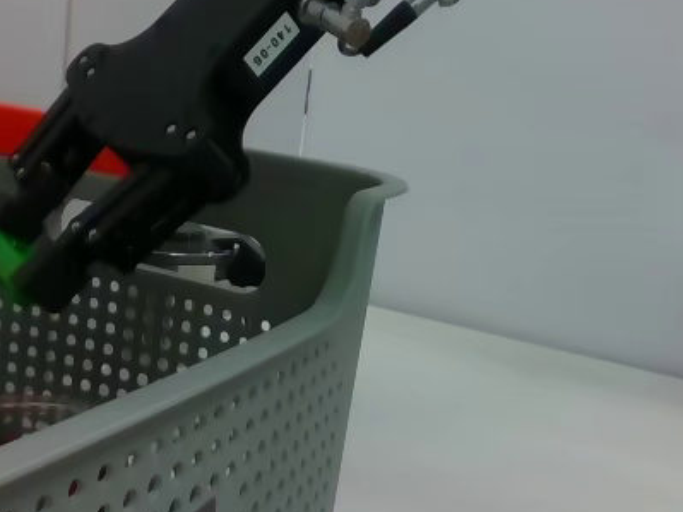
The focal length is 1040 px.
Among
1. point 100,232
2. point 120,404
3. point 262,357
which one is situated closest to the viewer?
point 120,404

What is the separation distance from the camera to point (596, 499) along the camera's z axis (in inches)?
23.69

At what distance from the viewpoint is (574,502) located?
0.592m

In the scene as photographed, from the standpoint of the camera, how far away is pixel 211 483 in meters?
0.290

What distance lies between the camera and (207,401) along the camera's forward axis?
27.2cm

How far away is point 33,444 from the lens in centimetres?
21.0

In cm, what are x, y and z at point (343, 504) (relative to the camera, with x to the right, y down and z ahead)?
(0.1, 13.1, 55.2)

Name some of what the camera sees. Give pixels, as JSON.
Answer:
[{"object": "small green block", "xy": [5, 261]}]

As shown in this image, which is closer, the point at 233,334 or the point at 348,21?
the point at 348,21

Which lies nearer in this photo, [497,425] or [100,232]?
[100,232]

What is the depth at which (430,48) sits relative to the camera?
0.926m

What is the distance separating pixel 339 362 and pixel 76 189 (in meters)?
0.175

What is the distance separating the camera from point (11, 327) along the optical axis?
1.627 ft

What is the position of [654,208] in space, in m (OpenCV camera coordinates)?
(0.255, -0.039, 0.866)

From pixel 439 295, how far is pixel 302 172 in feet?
1.766

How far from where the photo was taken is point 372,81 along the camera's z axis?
0.954m

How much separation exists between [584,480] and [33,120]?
37.7 cm

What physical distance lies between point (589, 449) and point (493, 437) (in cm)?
6.1
